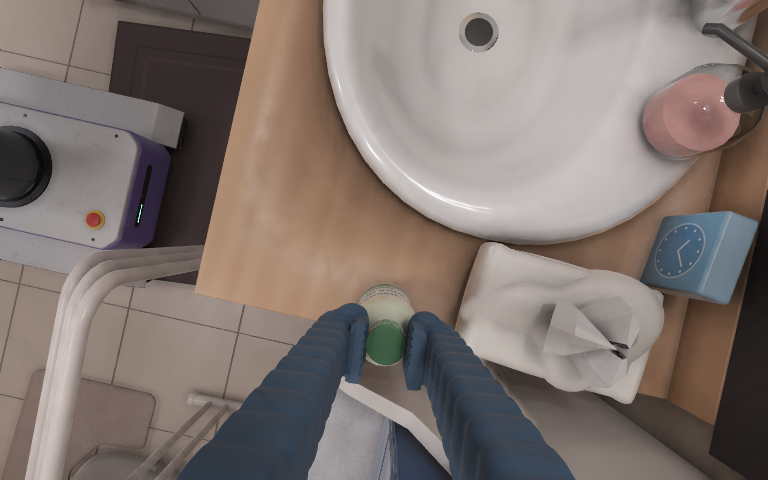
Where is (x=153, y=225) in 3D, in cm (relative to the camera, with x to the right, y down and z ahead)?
(-63.5, -4.0, 117.1)

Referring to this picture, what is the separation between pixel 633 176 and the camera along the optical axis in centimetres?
43.3

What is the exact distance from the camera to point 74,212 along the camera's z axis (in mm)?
1029

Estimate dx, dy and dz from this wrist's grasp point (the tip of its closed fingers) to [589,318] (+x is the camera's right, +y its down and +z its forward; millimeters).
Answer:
(163, -9, 46)

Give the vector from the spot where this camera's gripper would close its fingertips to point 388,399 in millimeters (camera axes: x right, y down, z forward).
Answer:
(3, 82, 117)

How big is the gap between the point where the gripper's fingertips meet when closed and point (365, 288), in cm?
15.9

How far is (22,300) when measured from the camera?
1.266m

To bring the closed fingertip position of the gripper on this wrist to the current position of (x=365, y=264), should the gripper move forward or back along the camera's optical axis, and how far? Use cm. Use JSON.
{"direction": "forward", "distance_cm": 15.7}

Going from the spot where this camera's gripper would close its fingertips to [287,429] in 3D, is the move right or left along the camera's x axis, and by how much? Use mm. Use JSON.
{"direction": "left", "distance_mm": 28}

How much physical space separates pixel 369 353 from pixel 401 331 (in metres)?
0.026

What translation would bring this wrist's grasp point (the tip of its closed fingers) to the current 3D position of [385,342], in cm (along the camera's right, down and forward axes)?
(0.0, -0.2, -0.4)

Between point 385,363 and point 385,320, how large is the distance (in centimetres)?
3.1

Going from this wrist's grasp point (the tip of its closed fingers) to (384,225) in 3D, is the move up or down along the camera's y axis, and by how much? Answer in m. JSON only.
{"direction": "up", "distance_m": 0.087}

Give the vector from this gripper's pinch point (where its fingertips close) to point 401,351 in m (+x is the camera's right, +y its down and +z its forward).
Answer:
(0.011, 0.004, -0.004)

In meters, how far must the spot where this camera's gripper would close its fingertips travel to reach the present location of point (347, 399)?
0.227

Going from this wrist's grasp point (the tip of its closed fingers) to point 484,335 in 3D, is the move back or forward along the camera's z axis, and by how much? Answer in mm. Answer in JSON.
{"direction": "forward", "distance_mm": 97}

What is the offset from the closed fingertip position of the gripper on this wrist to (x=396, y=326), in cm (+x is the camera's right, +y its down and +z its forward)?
(0.7, -1.2, -0.1)

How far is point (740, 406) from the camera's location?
0.365 m

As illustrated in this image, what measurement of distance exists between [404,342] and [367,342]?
2.5cm

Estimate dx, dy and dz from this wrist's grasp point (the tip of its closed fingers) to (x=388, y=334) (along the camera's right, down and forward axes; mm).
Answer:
(2, -7, -4)
